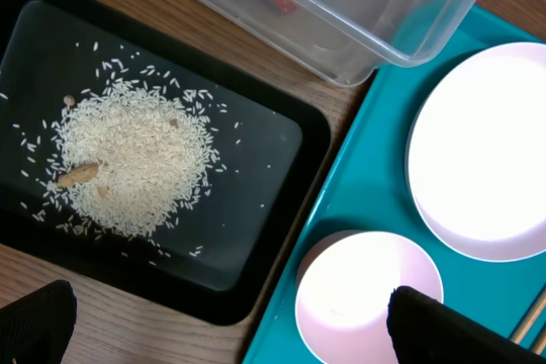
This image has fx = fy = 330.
Input: Figure out the distance from the fingertips to the black tray @ [238, 222]. Answer in cm. Use a full sentence.
Output: The gap from the gripper tips to the black tray @ [238, 222] is around 19.4 cm.
